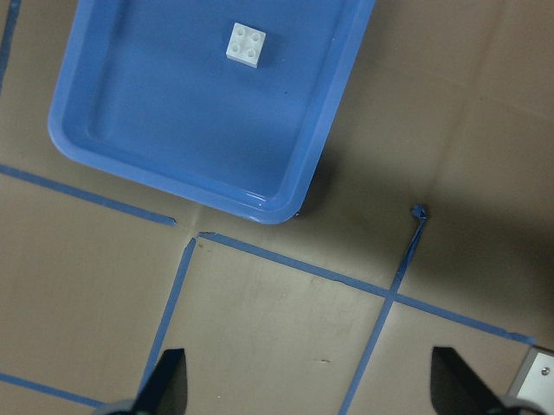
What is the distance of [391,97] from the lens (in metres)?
0.439

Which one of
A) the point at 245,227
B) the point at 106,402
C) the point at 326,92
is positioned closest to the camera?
the point at 326,92

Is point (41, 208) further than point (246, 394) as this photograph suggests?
No

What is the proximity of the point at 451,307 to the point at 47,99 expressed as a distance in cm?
51.8

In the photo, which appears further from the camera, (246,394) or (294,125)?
(246,394)

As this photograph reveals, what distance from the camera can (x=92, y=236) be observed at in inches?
17.79

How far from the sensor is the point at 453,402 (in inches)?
4.99

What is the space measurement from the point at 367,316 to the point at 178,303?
0.741 ft

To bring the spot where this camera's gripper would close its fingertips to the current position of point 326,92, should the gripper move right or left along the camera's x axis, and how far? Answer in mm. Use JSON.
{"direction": "right", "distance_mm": 37}

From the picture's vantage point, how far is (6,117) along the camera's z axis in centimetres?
42.5

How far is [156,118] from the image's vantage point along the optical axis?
16.92 inches

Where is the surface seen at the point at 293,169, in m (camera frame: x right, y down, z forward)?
(0.014, -0.042, 0.442)

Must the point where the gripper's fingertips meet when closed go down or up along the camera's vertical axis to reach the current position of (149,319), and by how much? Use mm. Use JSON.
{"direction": "down", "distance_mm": 75}

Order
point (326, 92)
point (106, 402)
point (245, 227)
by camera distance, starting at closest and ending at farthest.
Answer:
point (326, 92), point (245, 227), point (106, 402)

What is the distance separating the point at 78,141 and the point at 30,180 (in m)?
0.085

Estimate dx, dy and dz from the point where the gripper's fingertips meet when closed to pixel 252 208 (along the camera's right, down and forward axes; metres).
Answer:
(-0.040, -0.057, 0.235)

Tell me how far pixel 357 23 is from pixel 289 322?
1.109 feet

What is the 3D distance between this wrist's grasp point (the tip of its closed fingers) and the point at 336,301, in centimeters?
32.8

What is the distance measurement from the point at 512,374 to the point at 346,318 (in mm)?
230

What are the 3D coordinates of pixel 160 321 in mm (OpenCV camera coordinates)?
(-142, 135, 473)

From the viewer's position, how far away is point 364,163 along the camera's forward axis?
451 mm

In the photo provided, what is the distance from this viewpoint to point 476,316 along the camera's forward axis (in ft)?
1.613

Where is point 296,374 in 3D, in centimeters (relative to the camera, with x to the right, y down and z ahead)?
(1.9, 20.7, 49.4)

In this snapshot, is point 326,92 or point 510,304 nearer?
point 326,92

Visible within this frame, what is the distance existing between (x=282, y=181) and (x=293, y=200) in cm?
4.4

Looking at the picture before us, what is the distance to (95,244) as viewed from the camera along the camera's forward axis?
0.454 meters

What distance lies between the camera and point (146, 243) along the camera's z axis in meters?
0.456
